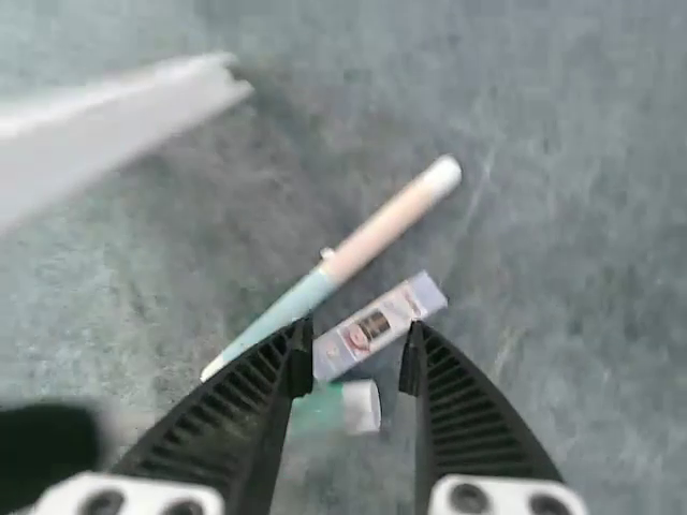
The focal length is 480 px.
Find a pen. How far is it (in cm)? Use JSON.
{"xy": [364, 241], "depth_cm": 20.2}
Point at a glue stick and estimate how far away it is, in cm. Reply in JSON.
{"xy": [382, 322], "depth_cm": 19.3}
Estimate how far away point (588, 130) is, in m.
0.196
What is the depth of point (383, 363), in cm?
20.3
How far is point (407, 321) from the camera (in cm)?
19.2
